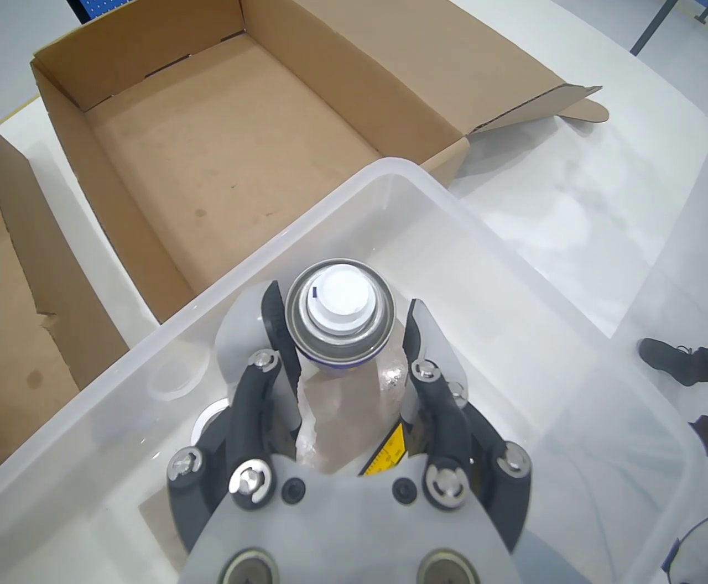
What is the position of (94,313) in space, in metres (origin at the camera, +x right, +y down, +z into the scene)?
(-0.177, 0.008, 0.175)

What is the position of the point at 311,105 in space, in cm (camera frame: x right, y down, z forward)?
(-3.7, -19.7, 25.7)

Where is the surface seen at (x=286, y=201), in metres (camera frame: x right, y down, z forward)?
(-0.053, -0.087, 0.226)

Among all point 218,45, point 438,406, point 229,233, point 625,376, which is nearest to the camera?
point 438,406

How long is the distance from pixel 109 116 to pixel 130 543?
372 millimetres

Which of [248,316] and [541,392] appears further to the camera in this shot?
[541,392]

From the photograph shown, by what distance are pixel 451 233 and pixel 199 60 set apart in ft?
1.15

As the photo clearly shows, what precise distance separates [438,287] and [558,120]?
25.3 centimetres

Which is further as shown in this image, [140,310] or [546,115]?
[546,115]

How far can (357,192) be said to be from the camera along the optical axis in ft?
0.39

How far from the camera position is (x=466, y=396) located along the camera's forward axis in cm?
8.8

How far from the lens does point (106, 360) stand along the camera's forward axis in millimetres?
152

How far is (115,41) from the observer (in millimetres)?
223

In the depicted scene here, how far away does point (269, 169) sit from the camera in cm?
23.5

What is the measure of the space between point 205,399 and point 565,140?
16.11 inches

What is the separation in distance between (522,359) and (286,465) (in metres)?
0.20

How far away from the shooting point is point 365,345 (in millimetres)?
100

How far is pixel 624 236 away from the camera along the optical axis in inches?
9.17

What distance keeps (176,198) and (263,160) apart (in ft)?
0.27

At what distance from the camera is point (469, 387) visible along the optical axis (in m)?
0.19

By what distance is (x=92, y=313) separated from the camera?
173mm

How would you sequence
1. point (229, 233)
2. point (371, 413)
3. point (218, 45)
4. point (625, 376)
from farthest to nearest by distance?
point (218, 45)
point (229, 233)
point (371, 413)
point (625, 376)

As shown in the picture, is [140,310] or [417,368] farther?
[140,310]
